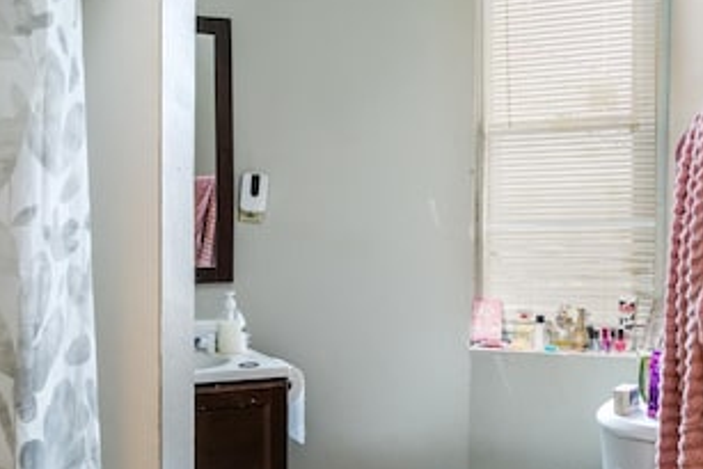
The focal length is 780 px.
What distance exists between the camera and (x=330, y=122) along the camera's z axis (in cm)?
267

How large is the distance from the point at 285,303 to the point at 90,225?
5.82ft

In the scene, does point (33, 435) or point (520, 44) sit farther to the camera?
point (520, 44)

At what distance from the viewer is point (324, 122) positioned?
266 cm

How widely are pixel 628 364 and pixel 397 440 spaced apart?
0.79m

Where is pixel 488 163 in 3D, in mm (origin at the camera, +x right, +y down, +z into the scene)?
(482, -251, 2832)

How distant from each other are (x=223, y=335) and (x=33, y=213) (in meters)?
1.69

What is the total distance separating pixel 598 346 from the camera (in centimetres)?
267

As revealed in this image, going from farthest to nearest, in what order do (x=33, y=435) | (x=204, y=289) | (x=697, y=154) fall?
(x=204, y=289), (x=697, y=154), (x=33, y=435)

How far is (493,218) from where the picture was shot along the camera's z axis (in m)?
2.82

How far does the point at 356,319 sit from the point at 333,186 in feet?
1.51

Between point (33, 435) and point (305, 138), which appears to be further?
point (305, 138)

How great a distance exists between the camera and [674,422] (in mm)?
1566

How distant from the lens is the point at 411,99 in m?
2.74

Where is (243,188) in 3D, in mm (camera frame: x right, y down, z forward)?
(-357, -150, 2538)

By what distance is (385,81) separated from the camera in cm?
272

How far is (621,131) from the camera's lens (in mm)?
2726

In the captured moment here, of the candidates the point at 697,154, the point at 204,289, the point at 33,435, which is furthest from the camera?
the point at 204,289

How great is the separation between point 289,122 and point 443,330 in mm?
894

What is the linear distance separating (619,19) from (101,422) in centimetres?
238

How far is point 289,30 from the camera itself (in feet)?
8.59

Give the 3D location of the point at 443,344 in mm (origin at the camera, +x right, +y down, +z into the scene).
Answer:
(313, 384, 2740)

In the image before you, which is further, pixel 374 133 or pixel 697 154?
pixel 374 133
